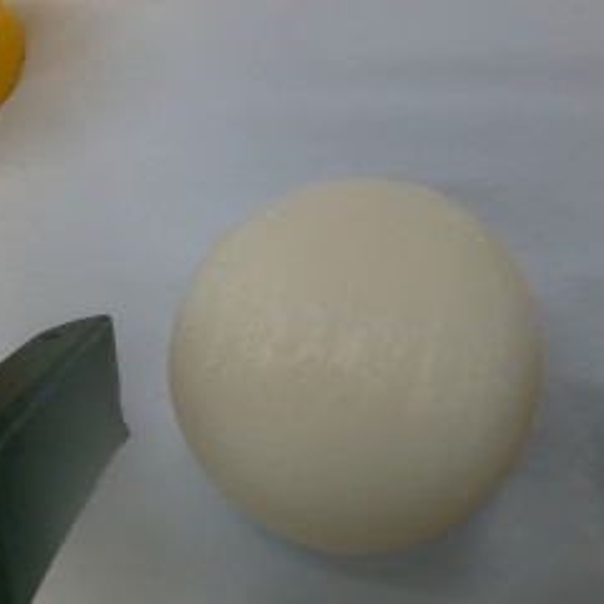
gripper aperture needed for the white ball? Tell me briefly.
About 2.5 in across.
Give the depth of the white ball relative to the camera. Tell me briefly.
Approximately 3.5 in.
